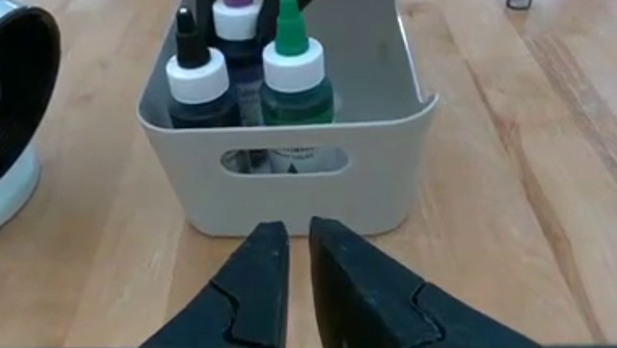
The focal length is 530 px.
What depth would a depth sensor at the camera report for the surface at <497, 0>? Roughly is fine. Reply in plain English.
The camera sees the surface at <497, 0> at a depth of 44cm.
Of the two, the surface at <473, 20> and the surface at <384, 309>, which is closest to the camera? Reply in plain English.
Measured from the camera, the closer of the surface at <473, 20> and the surface at <384, 309> is the surface at <384, 309>.
What's the range from the camera to the surface at <210, 101>? Roughly is fine. Reply in plain English.
The image puts the surface at <210, 101> at a depth of 22cm.
Tell me how far into the scene the surface at <252, 65> sits, measured from the camera. Roughly is fine. Reply in plain English.
The estimated depth of the surface at <252, 65> from the camera is 24cm.
From where this photo was taken, how far away is the surface at <62, 306>? Roughly is fine. Reply in plain English.
The scene depth at the surface at <62, 306> is 25cm.
